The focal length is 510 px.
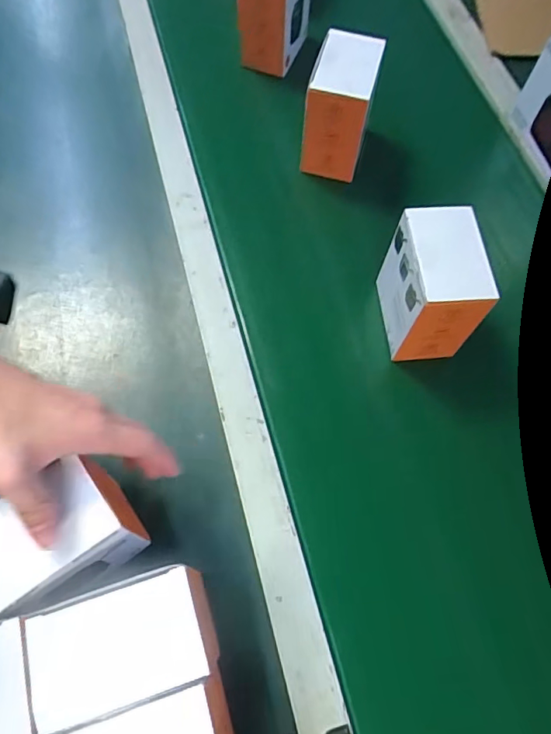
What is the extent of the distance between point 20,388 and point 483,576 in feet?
1.767

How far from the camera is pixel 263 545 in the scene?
16.89 inches

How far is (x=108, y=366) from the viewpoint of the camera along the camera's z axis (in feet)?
1.620

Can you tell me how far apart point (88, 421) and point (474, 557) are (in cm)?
48.0

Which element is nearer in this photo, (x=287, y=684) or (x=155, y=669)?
(x=155, y=669)

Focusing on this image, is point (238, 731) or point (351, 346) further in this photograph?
point (351, 346)

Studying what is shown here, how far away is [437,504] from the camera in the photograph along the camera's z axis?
592 mm

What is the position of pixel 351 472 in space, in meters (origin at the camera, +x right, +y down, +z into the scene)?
(0.088, 0.121, 0.583)

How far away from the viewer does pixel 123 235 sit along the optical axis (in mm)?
559

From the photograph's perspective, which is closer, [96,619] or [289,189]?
[96,619]

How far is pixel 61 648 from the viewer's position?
300 millimetres

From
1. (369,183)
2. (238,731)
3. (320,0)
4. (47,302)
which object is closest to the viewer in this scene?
(238,731)

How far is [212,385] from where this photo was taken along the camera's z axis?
1.579 ft

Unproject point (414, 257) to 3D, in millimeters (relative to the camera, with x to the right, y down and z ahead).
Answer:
(119, -94, 437)

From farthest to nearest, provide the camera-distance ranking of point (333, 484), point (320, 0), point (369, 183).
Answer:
point (320, 0)
point (369, 183)
point (333, 484)

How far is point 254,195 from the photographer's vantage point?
2.470 ft

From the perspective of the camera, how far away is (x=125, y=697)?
29.1 centimetres

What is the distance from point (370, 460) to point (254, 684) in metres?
0.267

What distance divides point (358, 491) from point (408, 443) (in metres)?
0.081

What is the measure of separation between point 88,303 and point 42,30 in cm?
46.3

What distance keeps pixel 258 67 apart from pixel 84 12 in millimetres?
243

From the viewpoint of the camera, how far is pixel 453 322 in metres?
0.439

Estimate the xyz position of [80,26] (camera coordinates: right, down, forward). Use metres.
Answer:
(-0.263, -0.459, 0.685)
